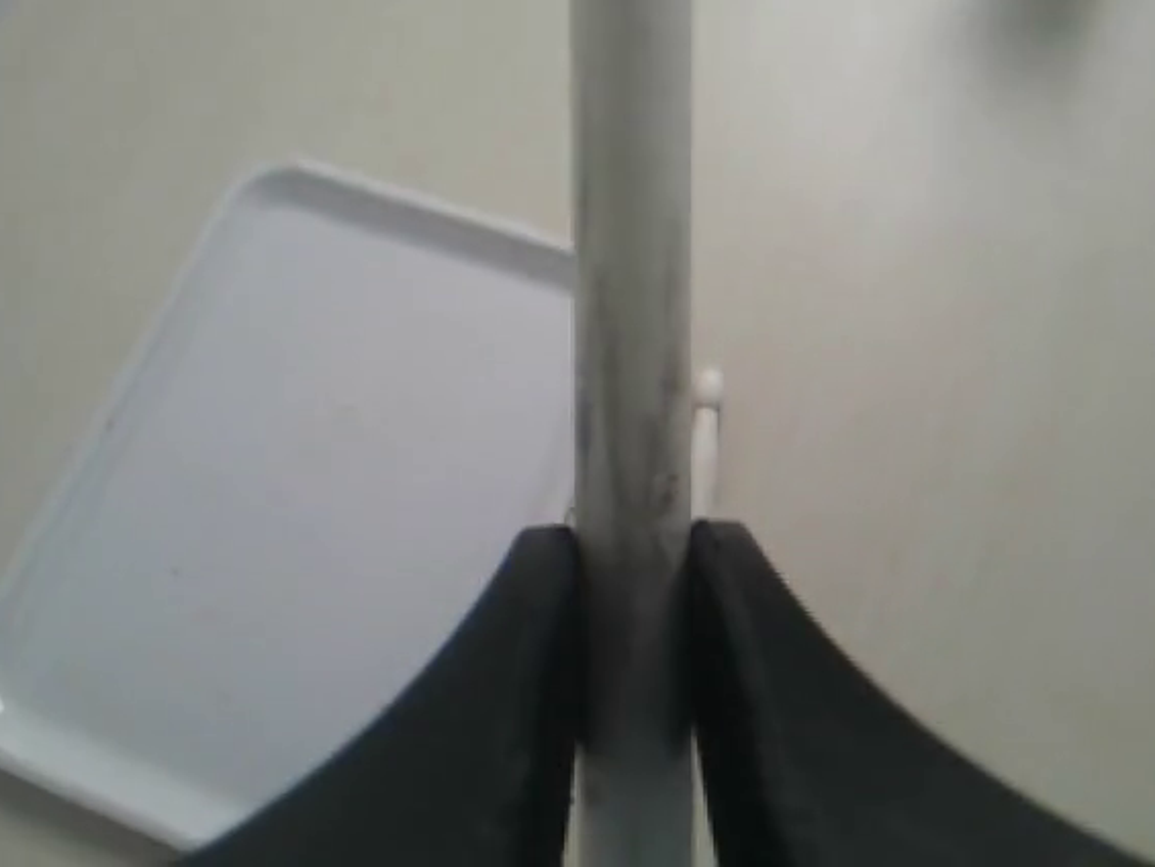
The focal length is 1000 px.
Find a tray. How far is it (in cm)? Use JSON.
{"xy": [328, 442], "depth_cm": 41.4}
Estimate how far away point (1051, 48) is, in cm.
48.7
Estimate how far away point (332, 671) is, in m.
0.377
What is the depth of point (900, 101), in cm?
47.7
